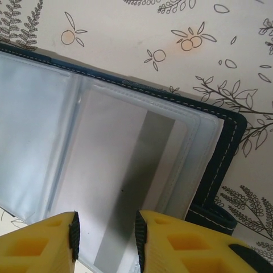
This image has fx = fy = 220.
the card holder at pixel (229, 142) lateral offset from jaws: right 51 mm
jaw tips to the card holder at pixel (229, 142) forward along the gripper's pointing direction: 14 mm
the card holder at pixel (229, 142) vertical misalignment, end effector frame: up 30 mm
